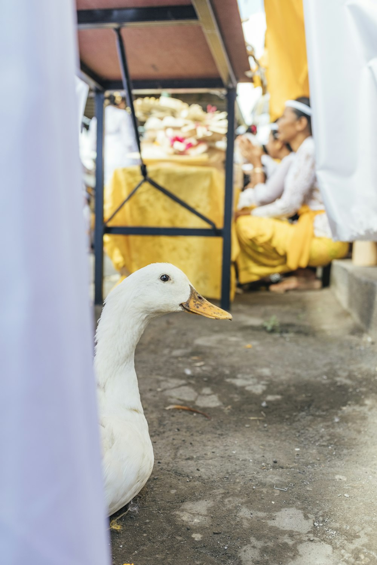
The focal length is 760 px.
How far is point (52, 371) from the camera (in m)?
1.188
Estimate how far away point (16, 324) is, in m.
1.178
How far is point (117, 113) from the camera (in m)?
3.627
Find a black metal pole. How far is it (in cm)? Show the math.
Pixel: (227, 203)
Edges: (224, 308), (231, 88)
Size in pixels = sqrt((231 - 224)^2 + (308 - 88)^2) = 220 px
Actual size ≈ 75.4 cm
Distance from the camera = focal length * actual size / size in pixels = 760 * 75.4 / 220 = 260.5 cm
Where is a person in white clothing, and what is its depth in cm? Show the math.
Pixel: (273, 217)
Edges: (278, 290), (305, 99)
Size in pixels = sqrt((305 - 278)^2 + (290 - 99)^2) = 193 px
Actual size ≈ 79.3 cm
Distance from the camera = focal length * actual size / size in pixels = 760 * 79.3 / 193 = 312.3 cm
